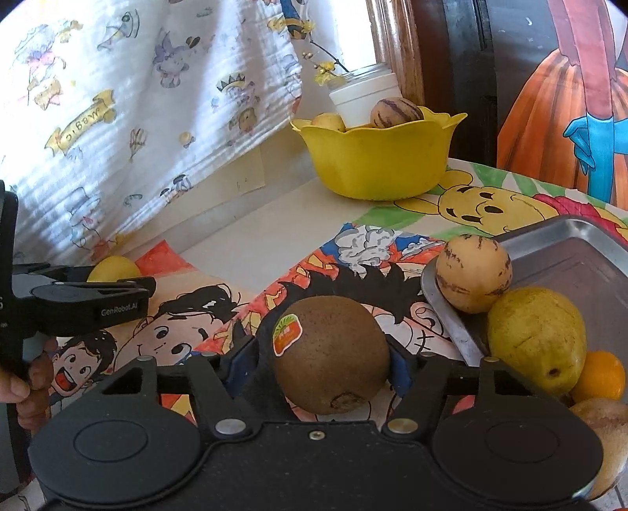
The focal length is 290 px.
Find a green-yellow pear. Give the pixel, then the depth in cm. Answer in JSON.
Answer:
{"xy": [536, 340], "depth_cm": 9.8}

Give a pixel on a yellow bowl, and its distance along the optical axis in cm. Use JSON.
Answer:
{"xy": [377, 160], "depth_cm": 28.0}

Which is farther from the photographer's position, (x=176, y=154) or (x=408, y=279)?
(x=176, y=154)

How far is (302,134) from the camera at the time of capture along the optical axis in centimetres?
31.2

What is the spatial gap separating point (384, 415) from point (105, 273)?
23.3 cm

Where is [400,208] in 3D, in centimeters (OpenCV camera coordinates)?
(9.6, -7.2, 32.4)

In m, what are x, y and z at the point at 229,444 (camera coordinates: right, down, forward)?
(-0.018, 0.035, 0.050)

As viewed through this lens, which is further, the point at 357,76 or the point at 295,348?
the point at 357,76

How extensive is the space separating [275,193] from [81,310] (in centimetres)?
31.8

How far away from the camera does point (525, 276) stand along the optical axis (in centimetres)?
18.6

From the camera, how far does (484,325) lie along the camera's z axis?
15.8 centimetres

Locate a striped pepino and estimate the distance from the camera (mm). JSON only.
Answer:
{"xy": [473, 274], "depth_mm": 151}

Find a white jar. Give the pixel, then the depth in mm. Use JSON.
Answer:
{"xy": [365, 100], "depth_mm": 273}

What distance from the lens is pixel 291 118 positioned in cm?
36.1

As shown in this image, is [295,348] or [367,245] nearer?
[295,348]

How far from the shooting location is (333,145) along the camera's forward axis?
0.286 m

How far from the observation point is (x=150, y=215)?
253 mm

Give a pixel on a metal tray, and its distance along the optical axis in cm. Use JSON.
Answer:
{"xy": [569, 259], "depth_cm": 18.2}

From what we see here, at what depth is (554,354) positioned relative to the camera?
0.091m

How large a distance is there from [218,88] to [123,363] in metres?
0.282

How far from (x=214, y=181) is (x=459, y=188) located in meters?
0.316

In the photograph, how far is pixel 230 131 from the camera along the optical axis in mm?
288

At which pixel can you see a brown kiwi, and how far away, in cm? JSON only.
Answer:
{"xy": [332, 354], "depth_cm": 10.7}
